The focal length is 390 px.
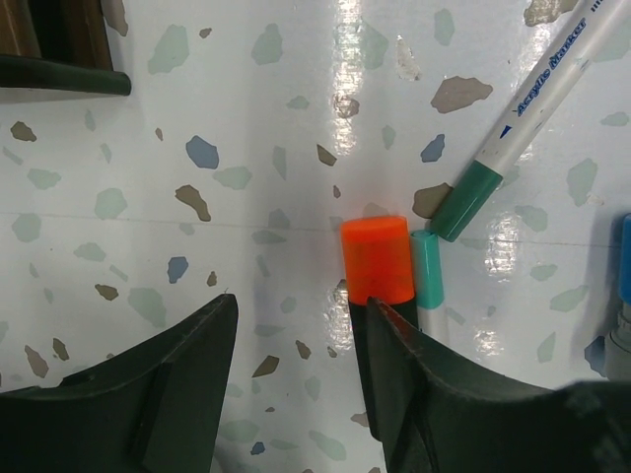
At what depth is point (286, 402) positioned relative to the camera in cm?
19.5

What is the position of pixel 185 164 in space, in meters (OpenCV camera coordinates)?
(-0.059, -0.033, 0.165)

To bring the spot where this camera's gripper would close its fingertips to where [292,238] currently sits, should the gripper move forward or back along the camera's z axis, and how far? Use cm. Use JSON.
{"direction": "forward", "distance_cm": 1.9}

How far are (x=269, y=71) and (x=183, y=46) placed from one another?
36 millimetres

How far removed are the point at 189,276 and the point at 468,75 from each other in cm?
14.5

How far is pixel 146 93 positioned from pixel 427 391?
156mm

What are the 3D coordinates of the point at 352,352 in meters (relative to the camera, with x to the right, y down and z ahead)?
(0.014, 0.053, 0.180)

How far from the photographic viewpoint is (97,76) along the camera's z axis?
0.140 meters

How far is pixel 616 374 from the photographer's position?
5.58 inches

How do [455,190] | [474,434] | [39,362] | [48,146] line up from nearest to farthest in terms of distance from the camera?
[474,434]
[455,190]
[48,146]
[39,362]

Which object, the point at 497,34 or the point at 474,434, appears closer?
the point at 474,434

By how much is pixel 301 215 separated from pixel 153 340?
0.275ft

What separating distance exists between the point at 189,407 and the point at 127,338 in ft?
0.424

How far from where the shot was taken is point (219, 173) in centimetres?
16.4

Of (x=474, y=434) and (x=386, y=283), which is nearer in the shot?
(x=474, y=434)

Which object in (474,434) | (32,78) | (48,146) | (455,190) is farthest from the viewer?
(48,146)

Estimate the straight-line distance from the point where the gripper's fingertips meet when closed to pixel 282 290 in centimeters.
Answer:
2.9

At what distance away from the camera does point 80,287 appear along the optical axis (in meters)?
0.194

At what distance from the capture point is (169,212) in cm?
17.3

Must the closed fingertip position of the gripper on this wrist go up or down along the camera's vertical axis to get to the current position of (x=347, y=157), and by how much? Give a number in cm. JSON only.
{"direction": "up", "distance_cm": 5.7}

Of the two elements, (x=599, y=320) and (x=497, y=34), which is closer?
(x=497, y=34)

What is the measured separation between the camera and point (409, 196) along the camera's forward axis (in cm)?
15.4

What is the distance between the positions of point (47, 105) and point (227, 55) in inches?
3.41

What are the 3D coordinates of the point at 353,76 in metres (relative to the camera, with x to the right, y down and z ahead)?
(0.012, -0.061, 0.144)

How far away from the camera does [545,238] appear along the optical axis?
0.150 metres

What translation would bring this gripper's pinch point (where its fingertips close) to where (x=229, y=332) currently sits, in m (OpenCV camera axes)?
(-0.024, 0.008, -0.015)

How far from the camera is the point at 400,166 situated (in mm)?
151
